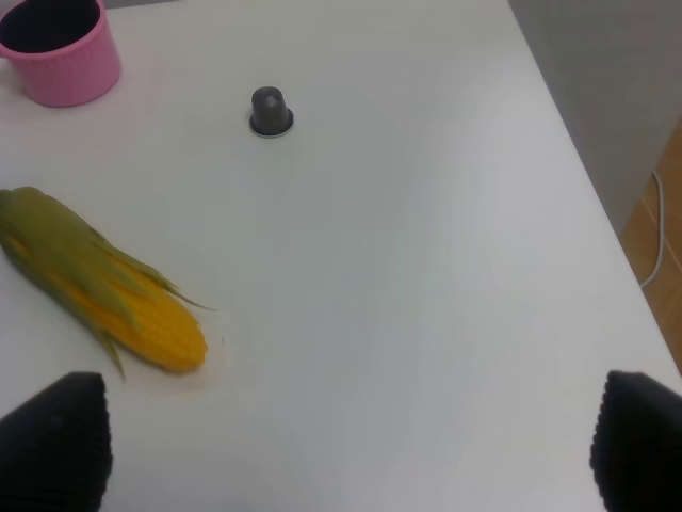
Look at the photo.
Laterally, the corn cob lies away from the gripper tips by 0.147 m to the left.
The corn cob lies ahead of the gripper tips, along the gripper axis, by 0.269 m.
